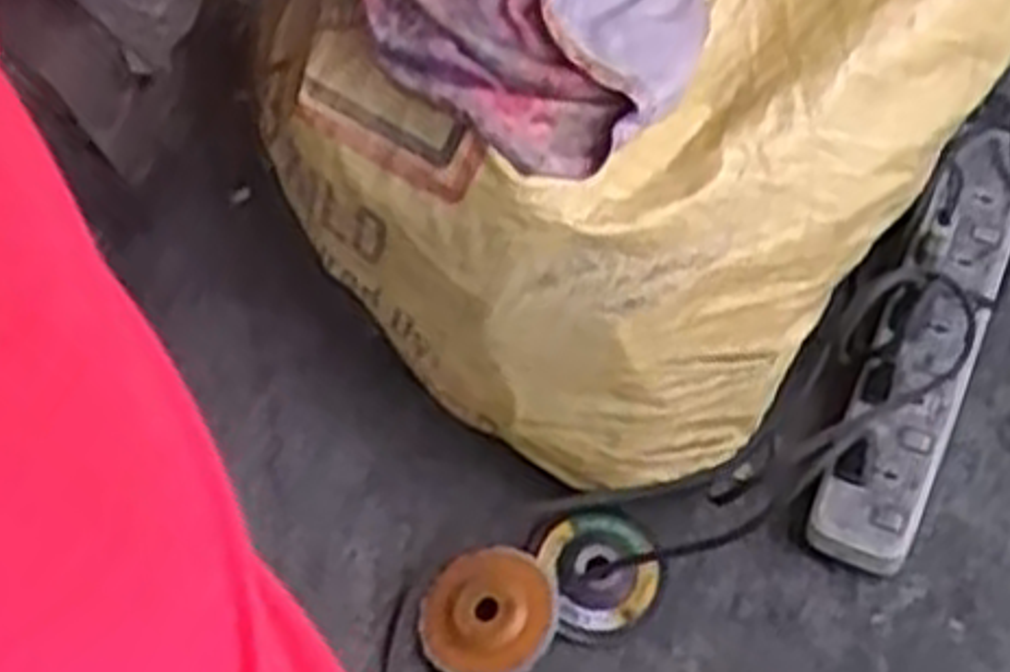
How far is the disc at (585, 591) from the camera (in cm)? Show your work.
Edge pixels: (582, 509), (621, 635)
Physical size: about 8.1 cm
Size in the image = sqrt((621 - 582)^2 + (635 - 509)^2) = 132 px
Focal length: about 1530 px
Depth = focal length * physical size / size in the image = 1530 * 8.1 / 132 = 93.9 cm
